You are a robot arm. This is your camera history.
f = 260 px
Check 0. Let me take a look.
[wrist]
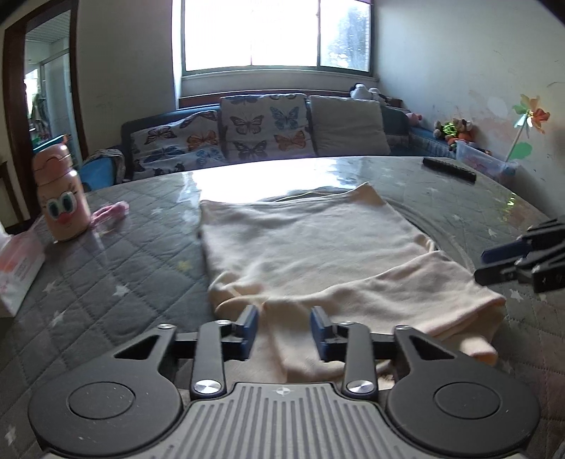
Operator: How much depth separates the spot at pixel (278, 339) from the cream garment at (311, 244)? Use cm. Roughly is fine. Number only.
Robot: 13
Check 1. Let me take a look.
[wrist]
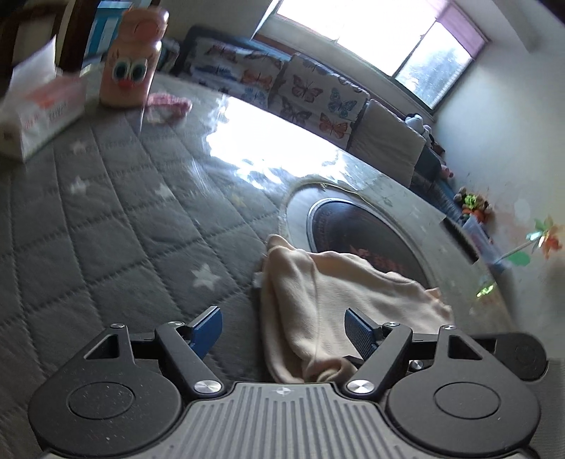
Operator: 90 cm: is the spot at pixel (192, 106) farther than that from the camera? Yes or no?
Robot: no
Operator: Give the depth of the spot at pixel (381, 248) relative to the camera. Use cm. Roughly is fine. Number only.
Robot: 37
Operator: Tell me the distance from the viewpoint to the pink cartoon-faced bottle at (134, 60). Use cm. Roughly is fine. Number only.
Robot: 23
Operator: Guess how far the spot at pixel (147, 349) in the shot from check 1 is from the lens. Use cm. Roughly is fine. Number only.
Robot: 8
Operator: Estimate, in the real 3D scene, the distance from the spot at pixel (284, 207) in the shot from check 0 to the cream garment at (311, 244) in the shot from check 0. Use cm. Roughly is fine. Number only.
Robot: 10
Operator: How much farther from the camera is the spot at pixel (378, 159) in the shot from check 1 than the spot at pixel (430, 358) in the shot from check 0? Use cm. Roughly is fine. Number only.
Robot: 171
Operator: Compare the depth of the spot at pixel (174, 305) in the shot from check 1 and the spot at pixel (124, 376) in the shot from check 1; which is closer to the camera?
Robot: spot at pixel (124, 376) in the shot from check 1
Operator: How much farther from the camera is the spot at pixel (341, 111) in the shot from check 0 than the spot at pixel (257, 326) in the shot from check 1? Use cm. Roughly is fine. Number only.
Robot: 154
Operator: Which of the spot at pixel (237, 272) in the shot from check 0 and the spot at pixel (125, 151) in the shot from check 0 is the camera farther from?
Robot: spot at pixel (125, 151) in the shot from check 0
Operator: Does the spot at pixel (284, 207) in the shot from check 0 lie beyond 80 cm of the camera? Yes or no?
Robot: no
